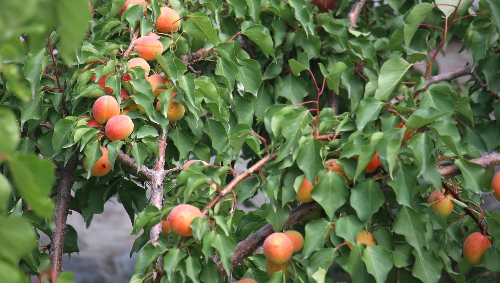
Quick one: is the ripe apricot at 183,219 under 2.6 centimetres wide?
No.
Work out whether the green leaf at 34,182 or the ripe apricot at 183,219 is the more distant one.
The ripe apricot.
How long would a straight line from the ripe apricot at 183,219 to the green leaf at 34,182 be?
11 inches.
